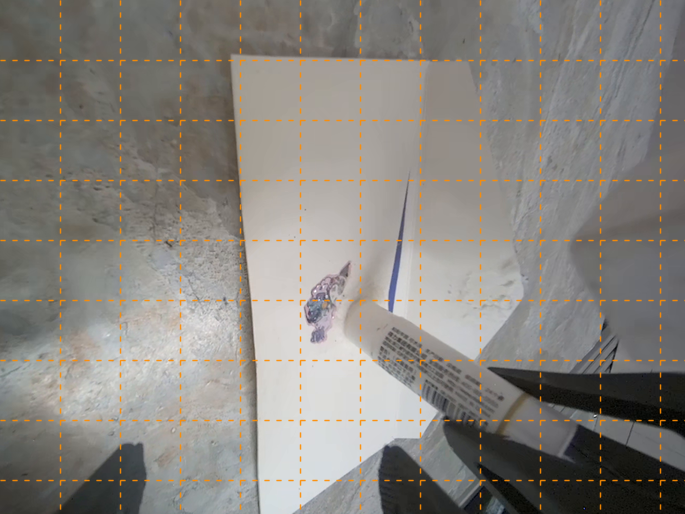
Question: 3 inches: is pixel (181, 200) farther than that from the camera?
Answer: yes

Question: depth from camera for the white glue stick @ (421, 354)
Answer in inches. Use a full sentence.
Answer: In this image, the depth of the white glue stick @ (421, 354) is roughly 6.5 inches.

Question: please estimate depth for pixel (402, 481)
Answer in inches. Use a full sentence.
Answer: The estimated depth of pixel (402, 481) from the camera is 3.5 inches.

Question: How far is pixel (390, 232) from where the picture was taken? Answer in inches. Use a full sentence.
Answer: The estimated depth of pixel (390, 232) from the camera is 7.7 inches.

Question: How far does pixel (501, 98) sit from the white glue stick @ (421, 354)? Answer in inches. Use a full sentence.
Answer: The white glue stick @ (421, 354) and pixel (501, 98) sit about 6.2 inches from each other.

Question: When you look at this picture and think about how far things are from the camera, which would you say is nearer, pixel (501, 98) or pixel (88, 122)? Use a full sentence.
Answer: Of pixel (501, 98) and pixel (88, 122), the lower depth value goes to pixel (88, 122).

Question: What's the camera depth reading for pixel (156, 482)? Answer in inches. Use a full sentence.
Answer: The distance between the camera and pixel (156, 482) comes out to 5.3 inches.

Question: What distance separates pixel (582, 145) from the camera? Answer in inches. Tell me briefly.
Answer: Looking through the camera, pixel (582, 145) is about 13.3 inches away.

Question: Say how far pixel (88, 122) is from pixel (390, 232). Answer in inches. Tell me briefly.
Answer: Between pixel (88, 122) and pixel (390, 232), the distance is 5.8 inches.

